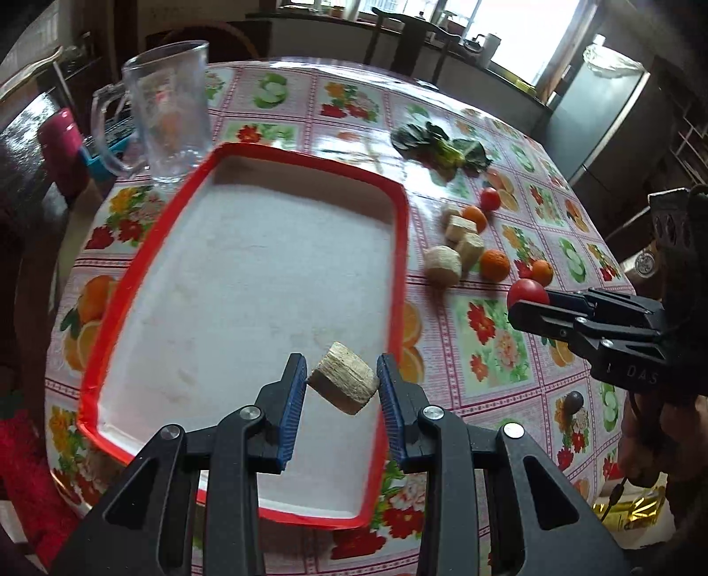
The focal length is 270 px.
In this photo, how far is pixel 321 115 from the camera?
33.3cm

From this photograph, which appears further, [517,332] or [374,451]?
[517,332]

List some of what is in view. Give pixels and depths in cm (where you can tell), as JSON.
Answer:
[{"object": "red-rimmed white tray", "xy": [401, 248], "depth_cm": 23.1}, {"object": "clear glass mug", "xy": [170, 110]}, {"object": "pale beige chunk", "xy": [344, 383], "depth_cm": 10.5}, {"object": "tomato", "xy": [526, 293], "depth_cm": 14.5}]

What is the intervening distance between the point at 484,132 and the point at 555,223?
0.230 metres

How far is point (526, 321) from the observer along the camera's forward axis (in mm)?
136

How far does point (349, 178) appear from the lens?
0.883 feet

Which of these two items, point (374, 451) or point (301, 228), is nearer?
point (374, 451)

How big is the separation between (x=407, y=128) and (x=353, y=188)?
7.50 inches

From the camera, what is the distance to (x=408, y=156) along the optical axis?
1.133ft

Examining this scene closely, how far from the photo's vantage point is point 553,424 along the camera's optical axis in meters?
0.204

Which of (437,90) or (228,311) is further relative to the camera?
(437,90)

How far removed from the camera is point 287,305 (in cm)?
20.6

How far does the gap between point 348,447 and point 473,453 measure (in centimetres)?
12.3

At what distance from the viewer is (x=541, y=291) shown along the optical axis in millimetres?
145

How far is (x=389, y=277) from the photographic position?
0.788ft

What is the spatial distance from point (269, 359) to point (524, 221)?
415 millimetres

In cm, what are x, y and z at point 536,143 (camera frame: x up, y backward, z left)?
(39.8, -51.4, -52.6)

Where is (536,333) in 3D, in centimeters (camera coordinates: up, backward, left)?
(-2.5, -13.2, -11.8)
